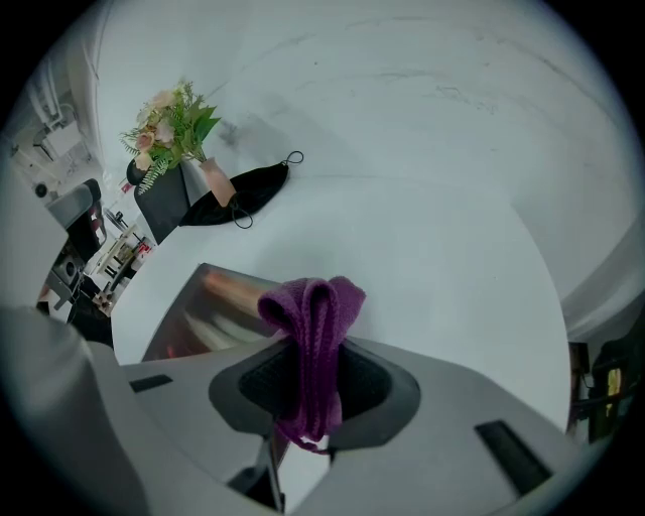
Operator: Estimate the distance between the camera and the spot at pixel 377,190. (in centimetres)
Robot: 27.2
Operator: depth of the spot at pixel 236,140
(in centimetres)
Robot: 34.4
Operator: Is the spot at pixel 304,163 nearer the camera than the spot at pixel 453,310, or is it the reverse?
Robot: spot at pixel 453,310
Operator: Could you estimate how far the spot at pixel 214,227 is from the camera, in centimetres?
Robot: 31.1
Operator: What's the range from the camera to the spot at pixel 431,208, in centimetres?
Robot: 21.7
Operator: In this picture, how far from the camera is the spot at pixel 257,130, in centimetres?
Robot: 30.8
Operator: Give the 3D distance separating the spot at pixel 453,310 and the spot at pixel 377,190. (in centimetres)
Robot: 24.0
